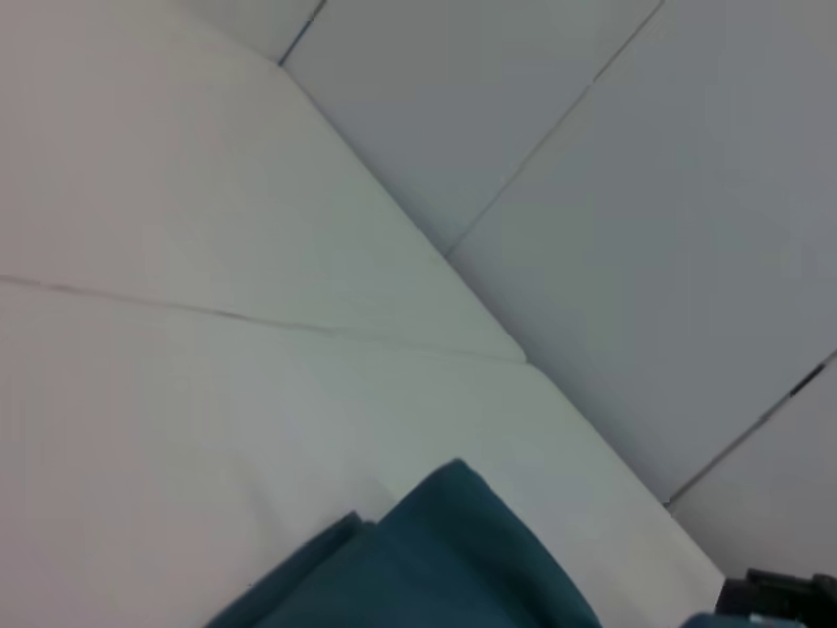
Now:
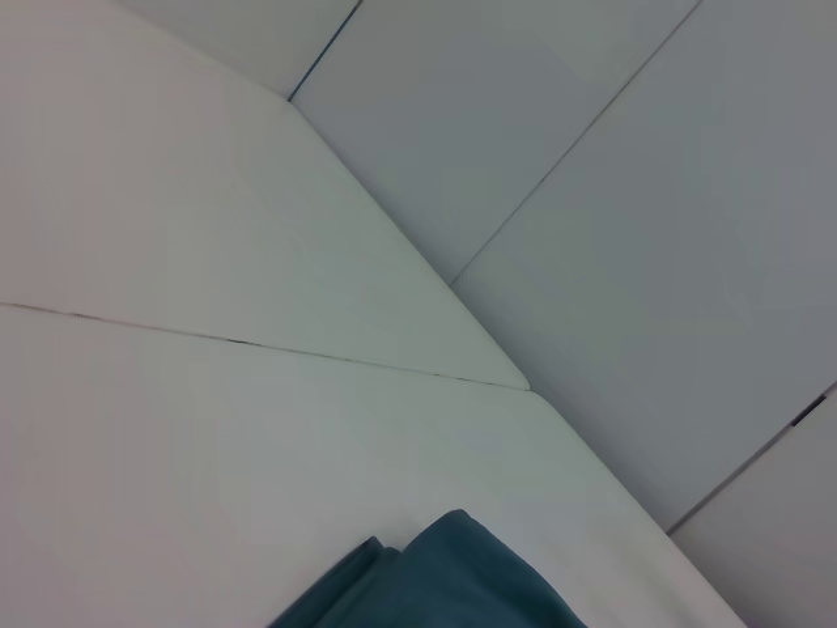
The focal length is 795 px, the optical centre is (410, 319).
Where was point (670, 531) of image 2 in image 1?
[668, 502]
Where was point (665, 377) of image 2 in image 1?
[662, 347]
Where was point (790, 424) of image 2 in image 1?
[789, 394]
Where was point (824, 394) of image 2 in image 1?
[824, 363]
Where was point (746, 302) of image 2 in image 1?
[745, 270]
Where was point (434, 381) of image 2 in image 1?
[425, 352]
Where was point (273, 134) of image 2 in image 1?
[263, 100]
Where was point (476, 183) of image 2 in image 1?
[471, 150]
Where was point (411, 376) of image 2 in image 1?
[400, 347]
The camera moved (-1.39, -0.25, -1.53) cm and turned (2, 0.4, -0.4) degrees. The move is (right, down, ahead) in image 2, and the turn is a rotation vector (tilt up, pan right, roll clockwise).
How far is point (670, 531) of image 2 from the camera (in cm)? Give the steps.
In image 1: (668, 502)
Lens distortion: small
Without the rotation = (668, 502) rotated by (-2, -0.4, 0.4) degrees = (663, 533)
Parallax in x = 663 - 670 = -7 px, too small to triangulate
Estimated depth ≈ 83.4 cm
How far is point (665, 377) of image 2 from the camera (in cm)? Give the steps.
In image 1: (662, 347)
Lens distortion: small
Without the rotation = (662, 347) rotated by (-2, -0.4, 0.4) degrees = (656, 376)
Parallax in x = 656 - 665 = -9 px, too small to triangulate
Estimated depth ≈ 85.9 cm
